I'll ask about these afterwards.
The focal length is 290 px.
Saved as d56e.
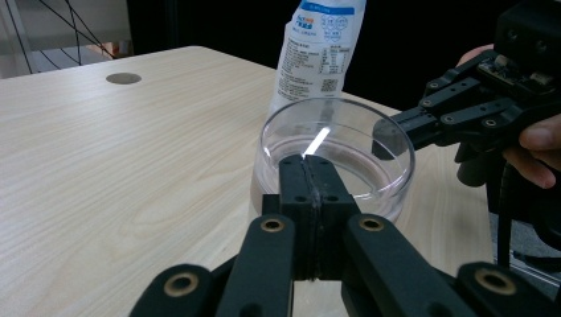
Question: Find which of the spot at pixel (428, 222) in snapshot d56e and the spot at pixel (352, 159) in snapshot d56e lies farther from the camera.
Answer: I'd go with the spot at pixel (428, 222) in snapshot d56e.

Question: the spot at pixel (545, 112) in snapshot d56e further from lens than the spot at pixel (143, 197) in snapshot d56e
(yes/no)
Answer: No

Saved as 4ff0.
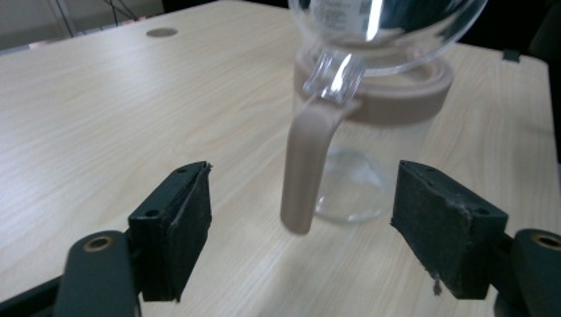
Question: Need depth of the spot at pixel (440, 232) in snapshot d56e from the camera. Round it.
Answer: Estimated at 27 cm.

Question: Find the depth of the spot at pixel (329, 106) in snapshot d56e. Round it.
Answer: Close to 17 cm.

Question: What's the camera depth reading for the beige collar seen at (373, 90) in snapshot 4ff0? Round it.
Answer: Looks like 12 cm.

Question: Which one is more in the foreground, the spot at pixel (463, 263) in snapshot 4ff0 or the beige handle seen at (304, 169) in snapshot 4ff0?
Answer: Pretty sure it's the spot at pixel (463, 263) in snapshot 4ff0.

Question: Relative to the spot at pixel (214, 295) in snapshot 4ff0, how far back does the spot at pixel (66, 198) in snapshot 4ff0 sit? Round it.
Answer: My estimate is 4 cm.

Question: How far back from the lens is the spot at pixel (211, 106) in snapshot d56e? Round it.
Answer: It's about 42 cm away.

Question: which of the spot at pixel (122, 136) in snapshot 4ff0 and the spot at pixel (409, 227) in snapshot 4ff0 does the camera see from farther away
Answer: The spot at pixel (122, 136) in snapshot 4ff0, it's more distant.

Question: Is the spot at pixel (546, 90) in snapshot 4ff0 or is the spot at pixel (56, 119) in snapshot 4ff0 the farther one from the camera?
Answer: The spot at pixel (546, 90) in snapshot 4ff0 is further.

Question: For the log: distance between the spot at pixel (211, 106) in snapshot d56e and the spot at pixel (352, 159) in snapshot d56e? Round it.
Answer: approx 30 cm

